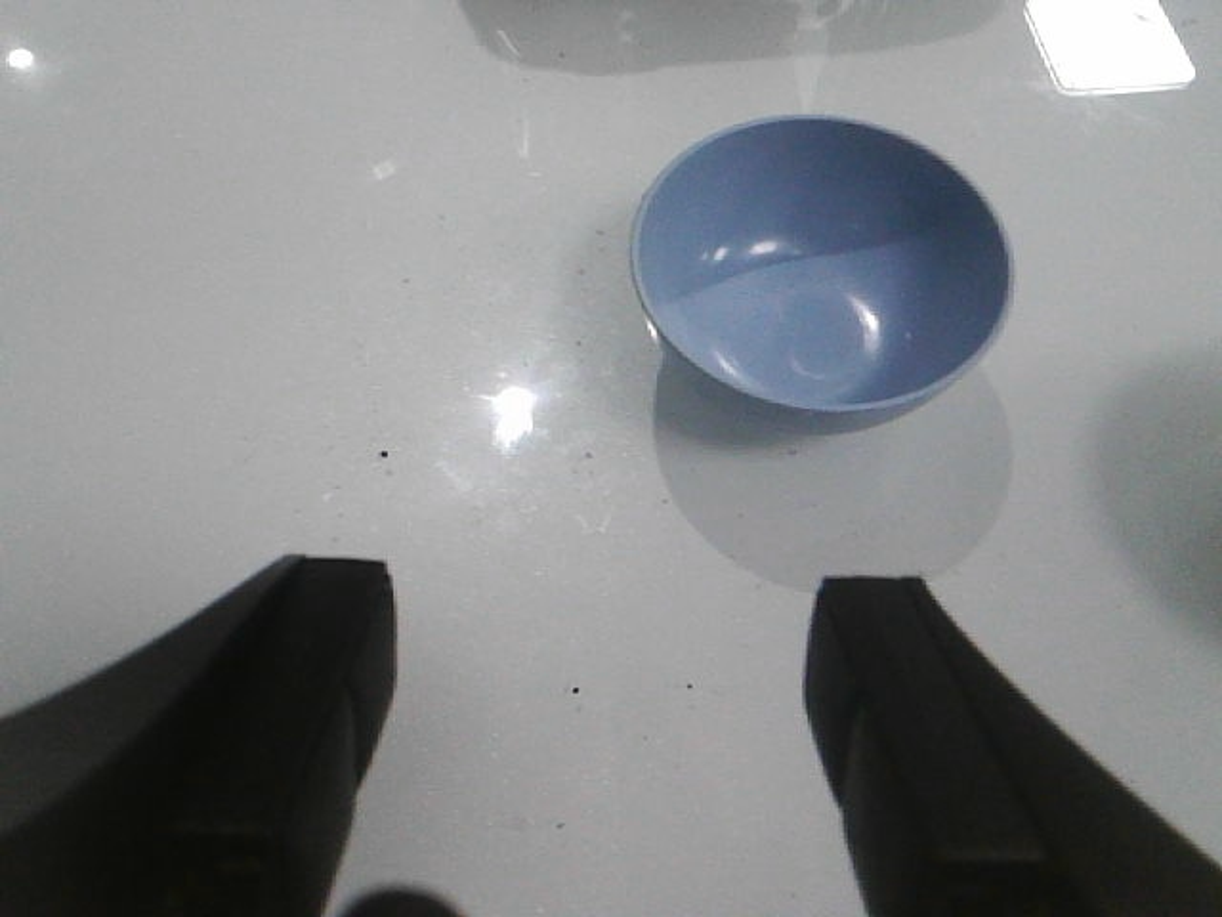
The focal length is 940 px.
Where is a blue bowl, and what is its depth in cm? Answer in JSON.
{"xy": [821, 262], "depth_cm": 39.0}
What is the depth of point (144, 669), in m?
0.087
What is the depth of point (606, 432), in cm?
35.8
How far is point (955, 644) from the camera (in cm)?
10.0
